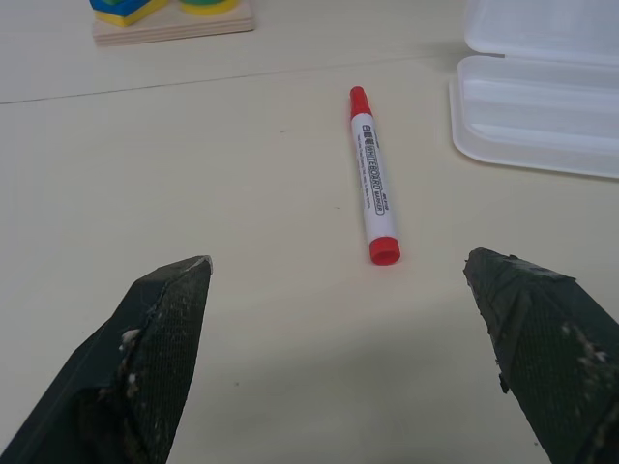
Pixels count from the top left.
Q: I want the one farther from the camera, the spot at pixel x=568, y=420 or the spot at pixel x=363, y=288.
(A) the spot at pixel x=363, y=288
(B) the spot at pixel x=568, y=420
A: A
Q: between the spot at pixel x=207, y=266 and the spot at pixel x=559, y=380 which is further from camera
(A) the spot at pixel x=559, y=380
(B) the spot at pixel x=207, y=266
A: B
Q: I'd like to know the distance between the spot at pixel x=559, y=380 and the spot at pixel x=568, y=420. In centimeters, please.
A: 0.6 cm
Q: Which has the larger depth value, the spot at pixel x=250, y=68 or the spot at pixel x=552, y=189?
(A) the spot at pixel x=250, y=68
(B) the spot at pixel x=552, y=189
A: A
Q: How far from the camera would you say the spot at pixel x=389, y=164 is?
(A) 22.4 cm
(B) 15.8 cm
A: A
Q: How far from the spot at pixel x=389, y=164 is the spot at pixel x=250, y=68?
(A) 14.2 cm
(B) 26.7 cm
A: A
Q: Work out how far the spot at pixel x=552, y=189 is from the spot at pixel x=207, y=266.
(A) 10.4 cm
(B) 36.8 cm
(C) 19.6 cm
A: C
